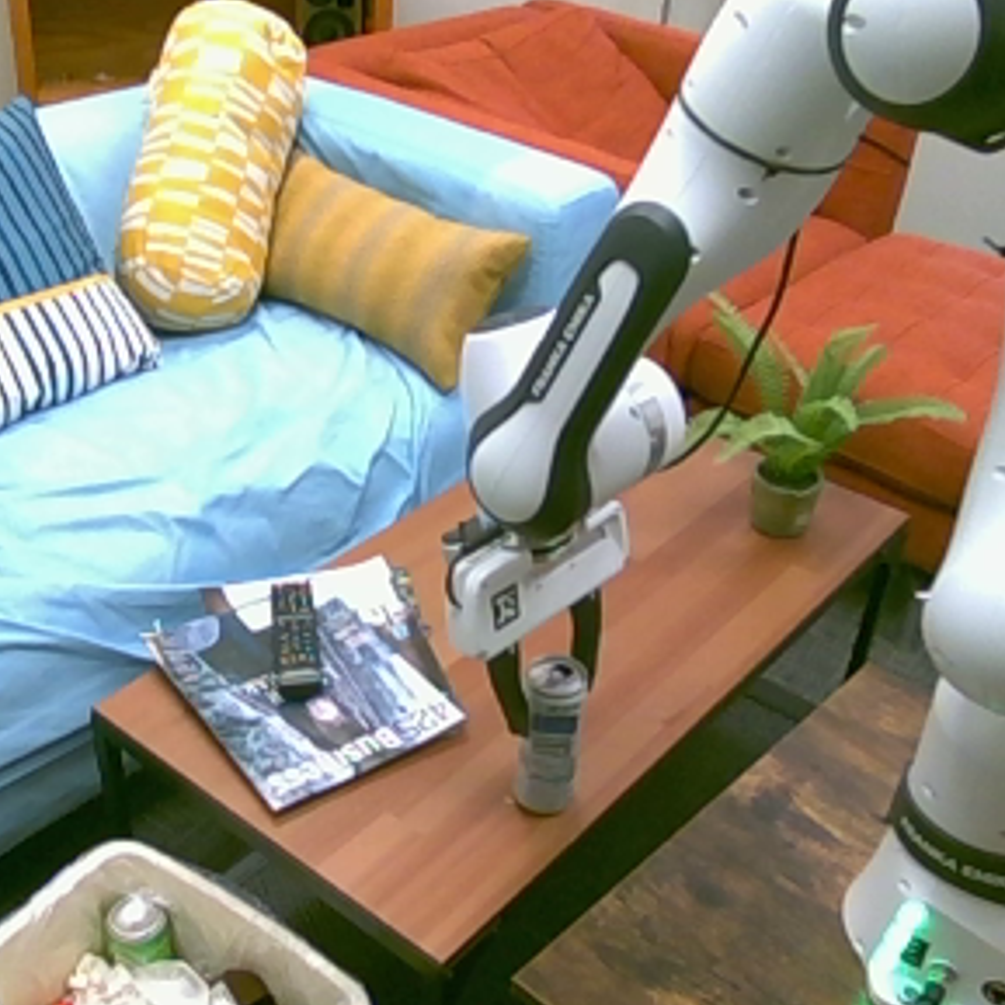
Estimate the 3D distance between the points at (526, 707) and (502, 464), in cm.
28.4
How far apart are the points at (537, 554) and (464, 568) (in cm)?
6.9
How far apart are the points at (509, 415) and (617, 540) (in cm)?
28.6
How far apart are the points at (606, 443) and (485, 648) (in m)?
0.21
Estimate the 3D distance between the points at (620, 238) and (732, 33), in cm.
13.0
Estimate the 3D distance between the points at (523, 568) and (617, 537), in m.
0.12
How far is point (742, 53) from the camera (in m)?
0.77
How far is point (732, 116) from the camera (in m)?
0.79
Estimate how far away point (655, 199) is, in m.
0.83
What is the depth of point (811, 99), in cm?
76.8
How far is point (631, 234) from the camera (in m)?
0.83
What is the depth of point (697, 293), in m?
0.85
